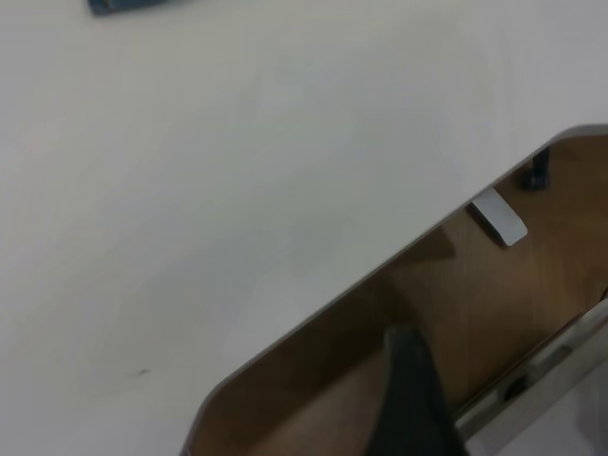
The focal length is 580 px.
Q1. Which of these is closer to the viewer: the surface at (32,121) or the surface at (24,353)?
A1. That's the surface at (24,353).

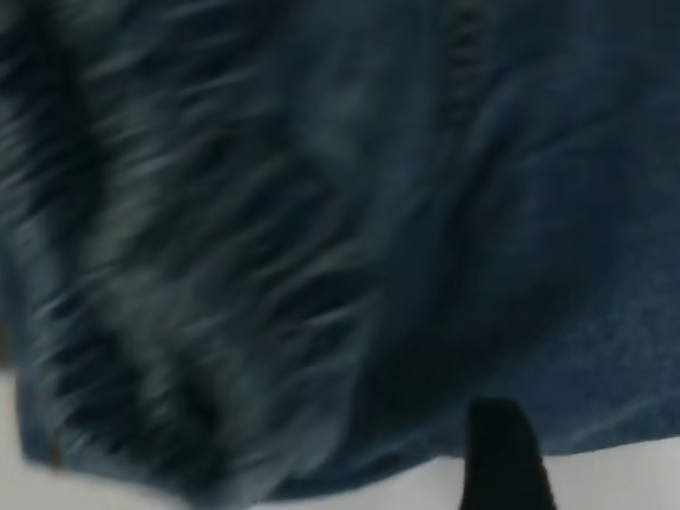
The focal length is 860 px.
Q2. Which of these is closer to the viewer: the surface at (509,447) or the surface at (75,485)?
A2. That's the surface at (509,447).

